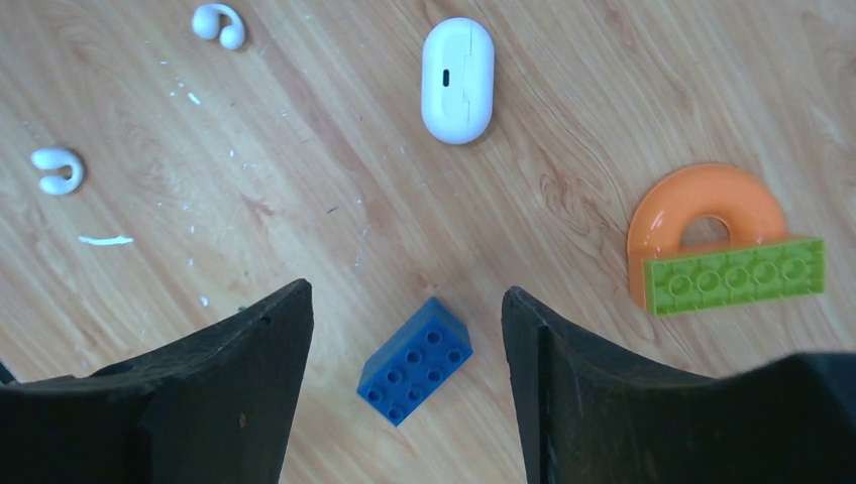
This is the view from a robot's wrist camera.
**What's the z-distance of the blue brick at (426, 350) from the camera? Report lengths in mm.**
242

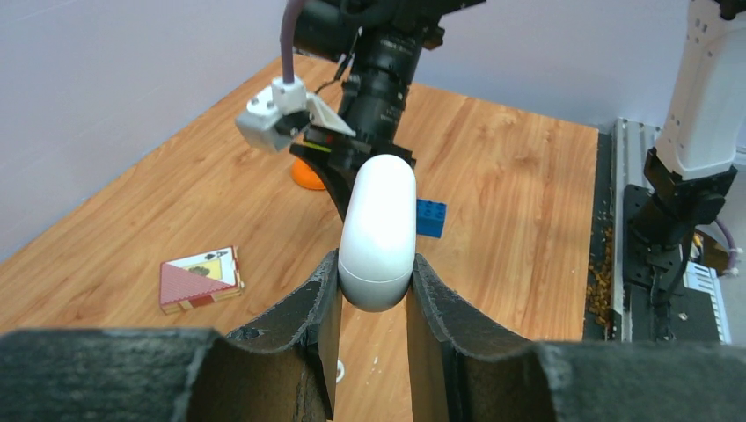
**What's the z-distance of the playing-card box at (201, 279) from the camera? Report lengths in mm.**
459

